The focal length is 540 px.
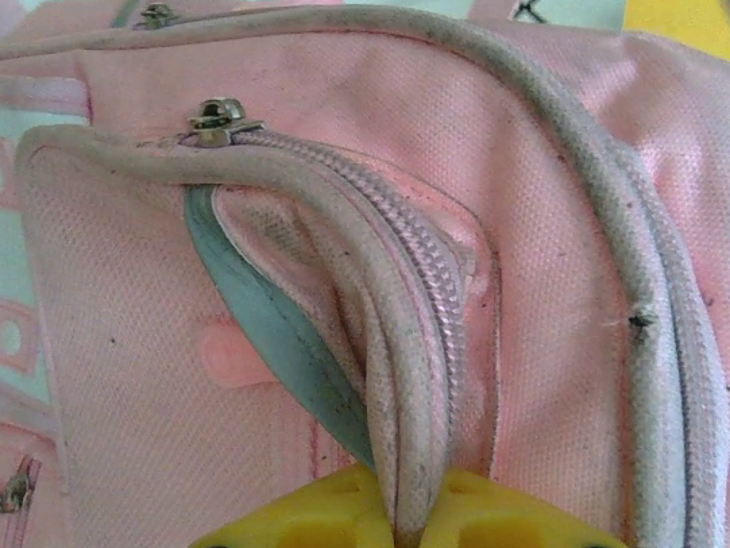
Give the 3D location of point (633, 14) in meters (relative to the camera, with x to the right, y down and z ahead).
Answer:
(0.160, -0.155, 0.315)

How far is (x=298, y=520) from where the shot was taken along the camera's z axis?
71 mm

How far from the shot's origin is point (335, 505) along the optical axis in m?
0.074

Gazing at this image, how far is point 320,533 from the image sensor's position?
0.071 metres

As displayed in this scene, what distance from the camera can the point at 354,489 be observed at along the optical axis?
0.079 m

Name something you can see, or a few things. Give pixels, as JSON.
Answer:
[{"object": "student bag", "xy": [564, 239]}]

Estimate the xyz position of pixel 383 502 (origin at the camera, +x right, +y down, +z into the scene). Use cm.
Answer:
(0.3, 3.2, 7.3)

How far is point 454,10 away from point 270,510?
327 millimetres

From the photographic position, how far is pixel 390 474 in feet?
0.248

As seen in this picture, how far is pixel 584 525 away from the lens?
6.7 centimetres

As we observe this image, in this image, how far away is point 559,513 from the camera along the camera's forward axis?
0.071m

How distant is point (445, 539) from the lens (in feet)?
0.214
